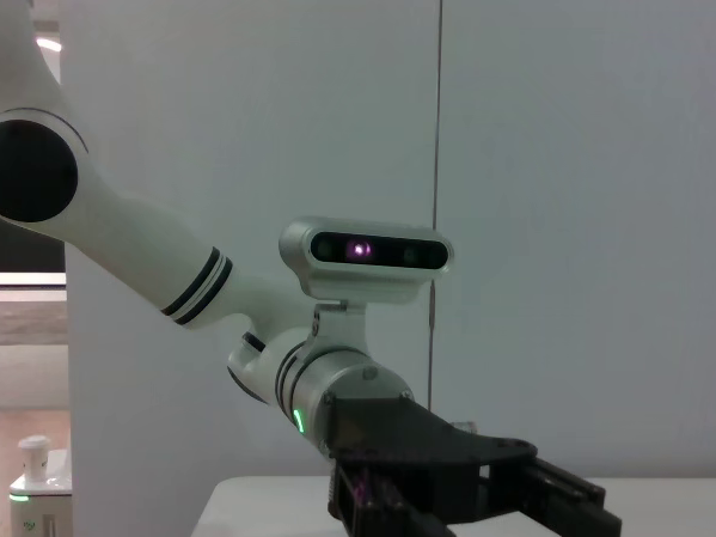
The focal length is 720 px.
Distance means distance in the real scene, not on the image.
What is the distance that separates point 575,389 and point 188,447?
41.5 centimetres

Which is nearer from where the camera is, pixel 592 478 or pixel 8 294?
pixel 592 478

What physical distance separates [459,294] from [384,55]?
254 mm

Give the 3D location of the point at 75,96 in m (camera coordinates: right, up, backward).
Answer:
(-0.275, 0.168, -0.721)

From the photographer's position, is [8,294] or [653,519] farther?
[8,294]

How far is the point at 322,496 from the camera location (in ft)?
2.30

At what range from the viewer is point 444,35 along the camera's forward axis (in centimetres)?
72.4

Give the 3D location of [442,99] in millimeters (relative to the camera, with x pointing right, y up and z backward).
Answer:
(86, 170, -731)

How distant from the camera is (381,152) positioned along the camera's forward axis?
2.407 ft

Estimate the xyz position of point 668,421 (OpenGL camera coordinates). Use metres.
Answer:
(0.333, -0.164, -0.773)

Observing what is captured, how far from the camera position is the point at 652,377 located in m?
0.77

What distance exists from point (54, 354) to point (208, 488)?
4.18 m

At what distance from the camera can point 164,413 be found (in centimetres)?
76.5

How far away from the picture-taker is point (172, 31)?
28.23 inches

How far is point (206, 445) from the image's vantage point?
0.77 m

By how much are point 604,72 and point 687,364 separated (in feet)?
1.05

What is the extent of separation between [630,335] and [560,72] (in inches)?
11.16

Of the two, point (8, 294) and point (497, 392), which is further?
point (8, 294)

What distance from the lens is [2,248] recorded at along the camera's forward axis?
18.435 feet

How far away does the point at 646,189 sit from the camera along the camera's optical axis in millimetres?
748

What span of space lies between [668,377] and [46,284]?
5.74 m
